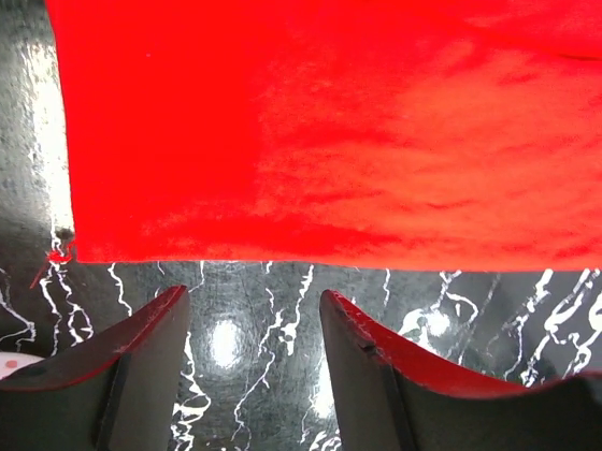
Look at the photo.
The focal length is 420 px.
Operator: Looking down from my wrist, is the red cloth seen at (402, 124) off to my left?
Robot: no
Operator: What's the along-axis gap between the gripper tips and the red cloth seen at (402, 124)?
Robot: approx. 9.4 centimetres
